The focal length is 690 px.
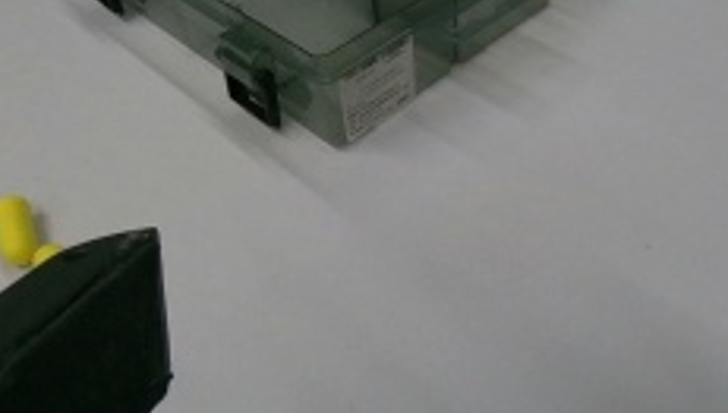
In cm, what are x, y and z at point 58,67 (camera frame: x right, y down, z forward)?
(-13.0, -6.0, 30.6)

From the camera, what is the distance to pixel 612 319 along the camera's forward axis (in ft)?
0.63

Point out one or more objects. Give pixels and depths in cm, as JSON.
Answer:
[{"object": "label", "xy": [376, 86], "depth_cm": 24.2}]

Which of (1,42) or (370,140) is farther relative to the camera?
(1,42)

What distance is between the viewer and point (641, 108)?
0.810 feet

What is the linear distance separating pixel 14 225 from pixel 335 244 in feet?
0.34

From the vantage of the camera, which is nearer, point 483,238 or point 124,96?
point 483,238

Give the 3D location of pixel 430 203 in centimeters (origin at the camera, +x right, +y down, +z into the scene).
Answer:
(2.3, -0.1, 22.9)

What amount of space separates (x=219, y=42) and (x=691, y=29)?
0.633 ft

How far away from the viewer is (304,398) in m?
0.19

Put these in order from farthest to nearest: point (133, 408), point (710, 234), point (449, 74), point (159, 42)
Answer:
point (159, 42)
point (449, 74)
point (710, 234)
point (133, 408)

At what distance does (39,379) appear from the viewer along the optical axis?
0.07 meters

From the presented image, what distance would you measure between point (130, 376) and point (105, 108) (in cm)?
22.3

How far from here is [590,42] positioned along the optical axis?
0.906 feet

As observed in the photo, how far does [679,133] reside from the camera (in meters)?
0.24

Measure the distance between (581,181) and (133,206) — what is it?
0.505ft

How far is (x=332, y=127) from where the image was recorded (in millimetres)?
243

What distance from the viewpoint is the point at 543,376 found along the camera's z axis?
183mm
